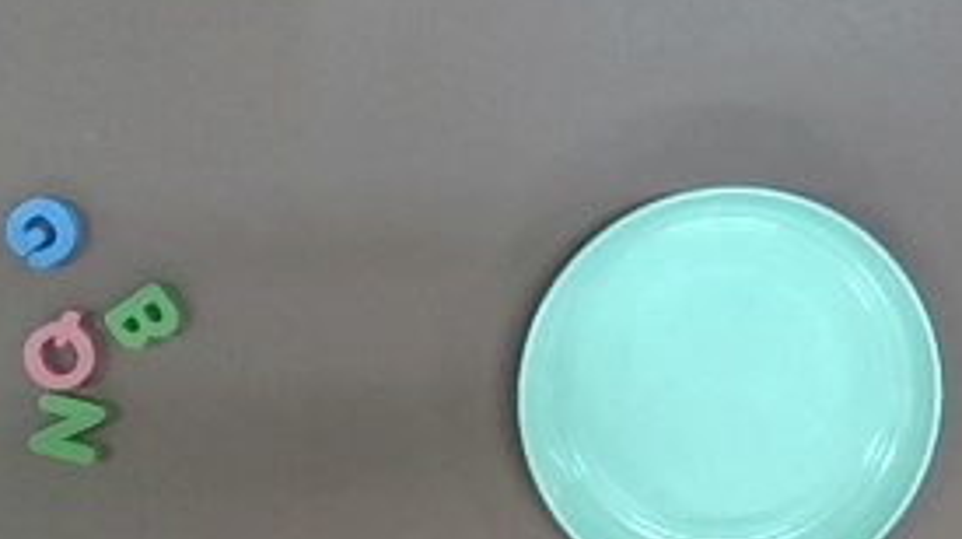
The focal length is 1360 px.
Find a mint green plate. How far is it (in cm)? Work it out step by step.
Pixel: (729, 386)
Edges: (519, 397), (939, 397)
Span in the image = 939 − 519 = 420 px
Physical span ≈ 19.7 cm
Depth = focal length × physical span / span in the image = 1360 × 19.7 / 420 = 63.8 cm
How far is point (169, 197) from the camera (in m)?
0.634
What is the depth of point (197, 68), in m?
0.630
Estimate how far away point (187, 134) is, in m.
0.632
